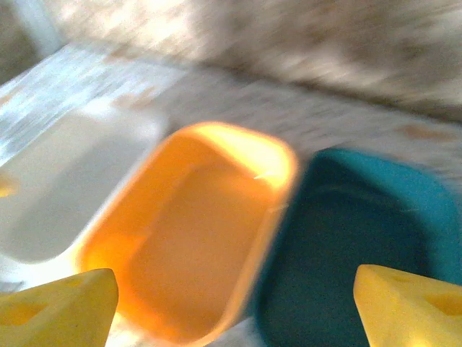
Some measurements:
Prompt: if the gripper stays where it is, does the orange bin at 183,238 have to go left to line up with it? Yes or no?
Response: No

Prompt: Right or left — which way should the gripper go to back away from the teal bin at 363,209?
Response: Left

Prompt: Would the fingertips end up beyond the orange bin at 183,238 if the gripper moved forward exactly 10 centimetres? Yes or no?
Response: No

